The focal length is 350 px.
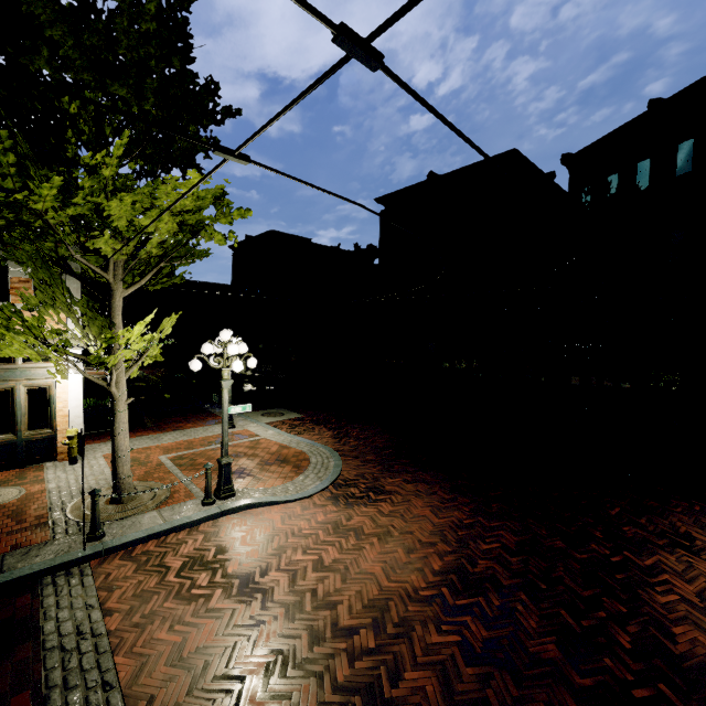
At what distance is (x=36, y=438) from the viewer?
9367mm

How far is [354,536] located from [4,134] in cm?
788

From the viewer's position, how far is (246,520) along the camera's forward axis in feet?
23.5

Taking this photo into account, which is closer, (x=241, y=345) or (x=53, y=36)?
(x=53, y=36)

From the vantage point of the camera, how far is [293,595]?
515 cm

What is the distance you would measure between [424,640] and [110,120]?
9110 millimetres

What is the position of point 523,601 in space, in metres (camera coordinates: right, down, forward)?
(2.48, 3.63, 5.14)

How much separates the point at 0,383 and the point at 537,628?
12364 millimetres

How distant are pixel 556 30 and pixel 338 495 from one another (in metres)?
103

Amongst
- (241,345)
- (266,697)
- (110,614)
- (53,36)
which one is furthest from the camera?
(241,345)

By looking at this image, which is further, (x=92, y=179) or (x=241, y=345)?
(x=241, y=345)

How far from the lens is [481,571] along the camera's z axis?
227 inches

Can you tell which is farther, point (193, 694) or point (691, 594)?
point (691, 594)

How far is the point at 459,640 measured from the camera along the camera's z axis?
4.46 meters

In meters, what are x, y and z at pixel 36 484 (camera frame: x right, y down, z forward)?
(-7.42, 3.10, 8.29)

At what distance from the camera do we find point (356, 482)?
30.0 ft

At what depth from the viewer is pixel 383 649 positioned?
14.1ft

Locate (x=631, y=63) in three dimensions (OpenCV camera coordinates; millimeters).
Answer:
(52275, -54346, 66250)

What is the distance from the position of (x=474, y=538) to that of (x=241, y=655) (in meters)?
4.45

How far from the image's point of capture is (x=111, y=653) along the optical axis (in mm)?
4242

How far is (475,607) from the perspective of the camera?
5012 millimetres

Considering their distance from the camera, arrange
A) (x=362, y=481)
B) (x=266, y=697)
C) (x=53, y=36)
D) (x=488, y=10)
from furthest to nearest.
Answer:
(x=488, y=10) > (x=362, y=481) > (x=53, y=36) > (x=266, y=697)

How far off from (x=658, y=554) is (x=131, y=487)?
10.4m
